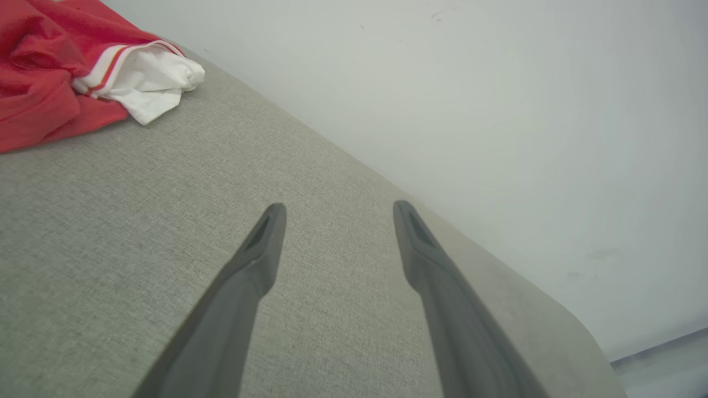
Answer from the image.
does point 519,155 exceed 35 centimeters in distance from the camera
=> yes
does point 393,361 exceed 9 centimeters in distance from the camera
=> yes
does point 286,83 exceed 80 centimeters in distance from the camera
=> no
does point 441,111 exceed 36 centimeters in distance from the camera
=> yes
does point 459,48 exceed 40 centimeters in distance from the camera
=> yes
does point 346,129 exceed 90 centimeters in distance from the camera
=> no
